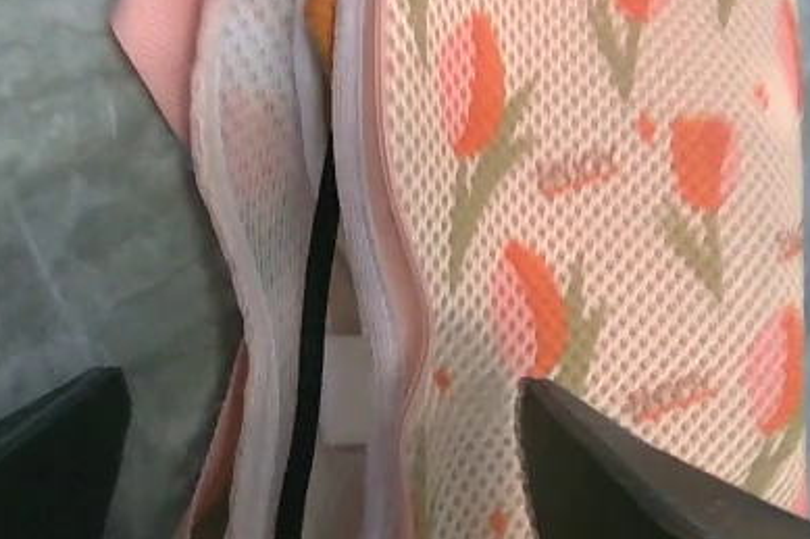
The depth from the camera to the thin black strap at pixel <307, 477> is 15.3 cm.
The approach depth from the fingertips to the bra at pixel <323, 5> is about 4.9 cm.
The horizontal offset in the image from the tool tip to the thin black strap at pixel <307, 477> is 0.2 cm to the left.
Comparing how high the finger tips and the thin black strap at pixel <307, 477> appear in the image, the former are higher.
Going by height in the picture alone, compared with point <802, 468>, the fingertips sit higher.
